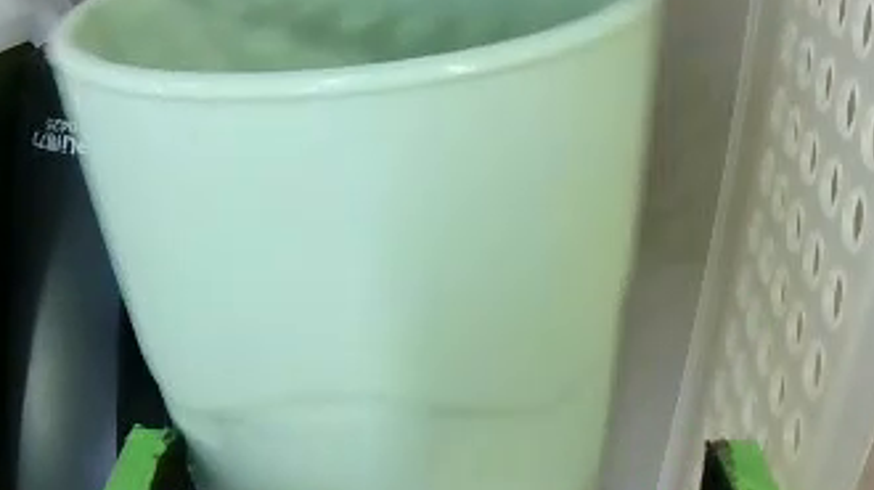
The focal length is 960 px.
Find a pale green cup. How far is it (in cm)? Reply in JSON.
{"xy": [366, 141], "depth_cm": 10.1}
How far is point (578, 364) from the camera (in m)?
0.129
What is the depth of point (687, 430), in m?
0.201
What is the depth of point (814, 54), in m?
0.147
